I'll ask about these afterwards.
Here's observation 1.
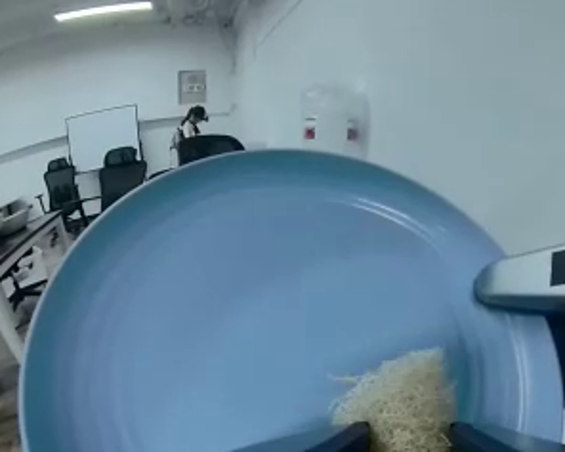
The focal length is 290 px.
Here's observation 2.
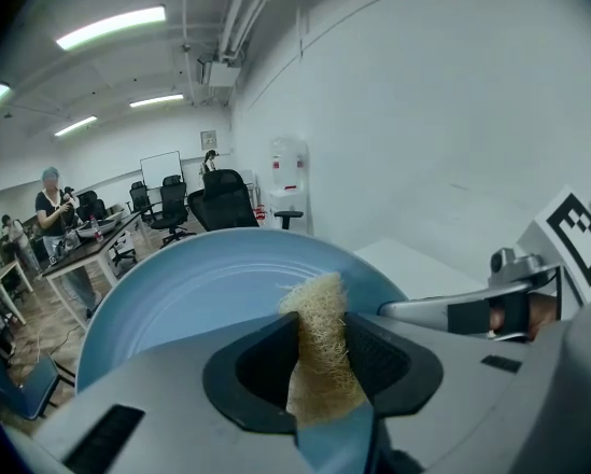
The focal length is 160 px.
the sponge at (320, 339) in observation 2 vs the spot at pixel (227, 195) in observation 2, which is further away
the spot at pixel (227, 195) in observation 2

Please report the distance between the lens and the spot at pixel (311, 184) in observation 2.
134.6 cm

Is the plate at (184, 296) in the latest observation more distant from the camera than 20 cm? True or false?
false

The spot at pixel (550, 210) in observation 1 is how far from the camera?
52.9 cm

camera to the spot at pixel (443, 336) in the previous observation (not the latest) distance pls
14.0 cm

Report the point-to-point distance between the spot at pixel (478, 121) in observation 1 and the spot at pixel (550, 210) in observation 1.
37.1 cm

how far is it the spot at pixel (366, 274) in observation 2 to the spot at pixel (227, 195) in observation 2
120.7 cm

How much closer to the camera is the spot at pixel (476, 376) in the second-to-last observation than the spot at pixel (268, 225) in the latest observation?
166.2 cm

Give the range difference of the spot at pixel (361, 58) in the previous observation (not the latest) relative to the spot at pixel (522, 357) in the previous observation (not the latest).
124.9 cm

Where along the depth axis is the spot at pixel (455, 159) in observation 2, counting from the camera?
40.9 cm

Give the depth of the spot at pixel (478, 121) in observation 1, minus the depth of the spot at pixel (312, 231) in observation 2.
-76.3 cm

